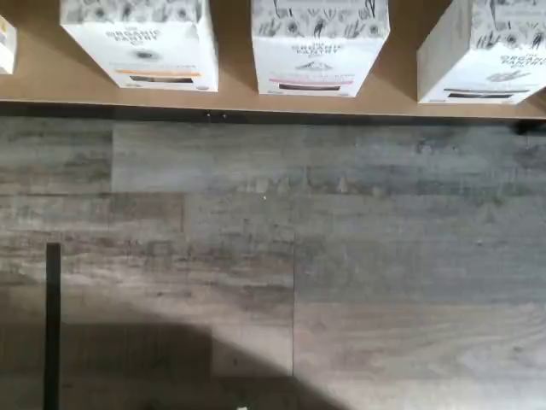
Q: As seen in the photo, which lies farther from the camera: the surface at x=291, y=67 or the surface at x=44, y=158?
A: the surface at x=44, y=158
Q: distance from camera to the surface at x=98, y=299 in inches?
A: 26.8 in
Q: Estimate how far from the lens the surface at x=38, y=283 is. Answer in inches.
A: 26.8 in
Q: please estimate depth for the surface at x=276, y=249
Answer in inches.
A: 27.0 in
